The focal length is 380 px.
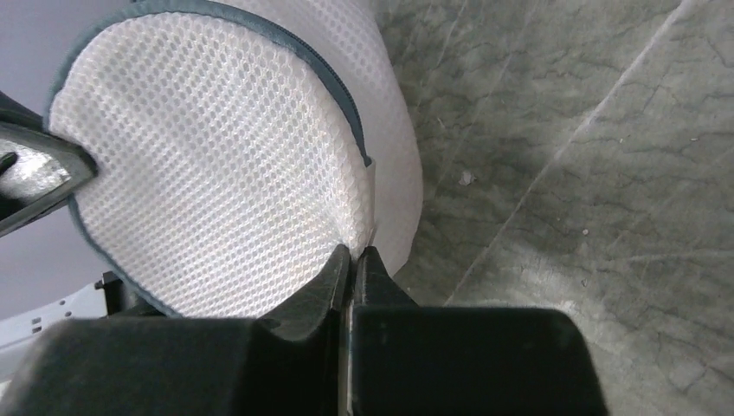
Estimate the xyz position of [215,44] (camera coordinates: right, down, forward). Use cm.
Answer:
(-5.6, -5.7, 13.2)

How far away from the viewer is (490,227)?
16.4 cm

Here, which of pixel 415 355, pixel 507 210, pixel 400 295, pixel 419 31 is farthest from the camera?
pixel 419 31

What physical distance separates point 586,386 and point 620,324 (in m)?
0.119

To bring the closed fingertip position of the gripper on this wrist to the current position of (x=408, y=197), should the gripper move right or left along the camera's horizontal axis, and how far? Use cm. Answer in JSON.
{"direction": "right", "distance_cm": 2.1}

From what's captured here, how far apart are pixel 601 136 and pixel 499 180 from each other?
0.140 ft

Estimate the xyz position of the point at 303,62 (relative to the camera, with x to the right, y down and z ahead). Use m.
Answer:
(-0.024, -0.049, 0.128)

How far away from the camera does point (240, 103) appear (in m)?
0.141

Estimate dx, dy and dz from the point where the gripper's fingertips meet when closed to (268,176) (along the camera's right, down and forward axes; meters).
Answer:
(-0.037, -0.031, 0.004)

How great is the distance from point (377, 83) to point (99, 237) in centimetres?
15.3

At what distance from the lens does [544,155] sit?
139mm

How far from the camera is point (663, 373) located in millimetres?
117

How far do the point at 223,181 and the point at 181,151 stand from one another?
0.069ft

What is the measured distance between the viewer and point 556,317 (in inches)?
1.36

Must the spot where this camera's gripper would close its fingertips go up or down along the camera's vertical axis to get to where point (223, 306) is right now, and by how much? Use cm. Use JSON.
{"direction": "down", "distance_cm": 3.1}

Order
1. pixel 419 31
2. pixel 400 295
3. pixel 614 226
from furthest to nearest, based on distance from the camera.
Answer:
pixel 419 31 → pixel 614 226 → pixel 400 295

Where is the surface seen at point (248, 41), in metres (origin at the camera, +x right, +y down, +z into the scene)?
(-0.043, -0.056, 0.128)

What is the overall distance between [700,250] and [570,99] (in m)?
0.060

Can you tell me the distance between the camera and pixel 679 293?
0.362 feet

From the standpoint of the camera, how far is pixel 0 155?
16.0cm

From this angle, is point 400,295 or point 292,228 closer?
point 400,295

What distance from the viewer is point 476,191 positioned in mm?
167

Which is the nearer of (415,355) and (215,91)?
(415,355)

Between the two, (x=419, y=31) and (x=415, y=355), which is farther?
(x=419, y=31)

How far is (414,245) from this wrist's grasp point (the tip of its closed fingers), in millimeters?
65

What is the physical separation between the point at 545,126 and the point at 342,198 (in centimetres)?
7.9

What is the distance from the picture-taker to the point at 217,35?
129 mm
